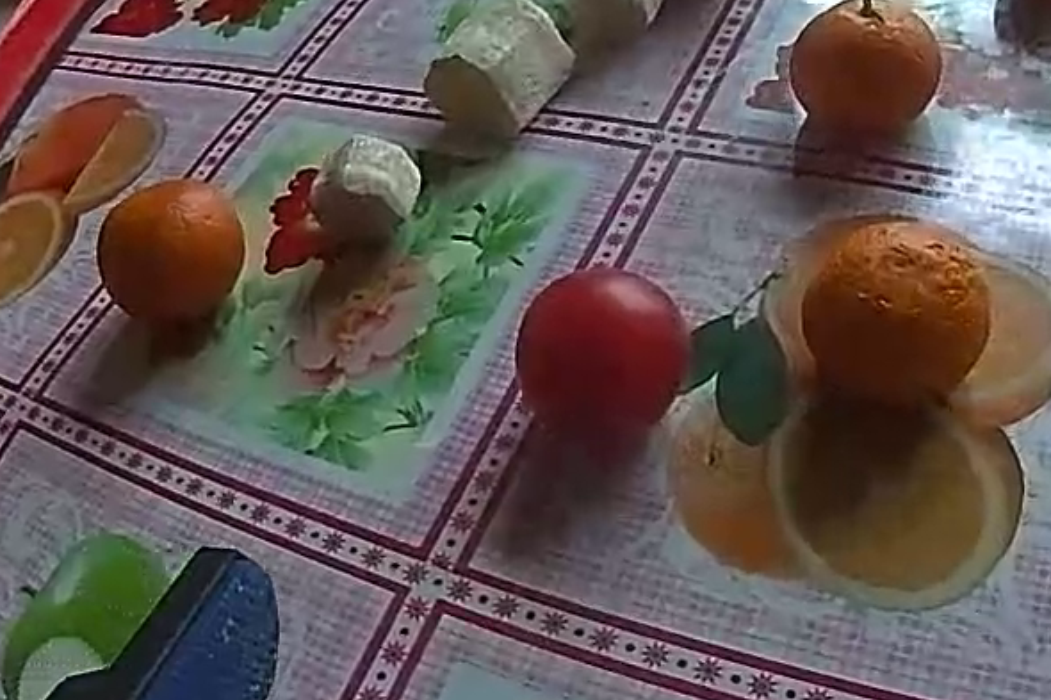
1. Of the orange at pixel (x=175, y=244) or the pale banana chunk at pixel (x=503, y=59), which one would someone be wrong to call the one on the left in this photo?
the pale banana chunk
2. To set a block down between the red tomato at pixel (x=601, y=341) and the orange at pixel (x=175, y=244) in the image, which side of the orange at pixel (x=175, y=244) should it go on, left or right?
right
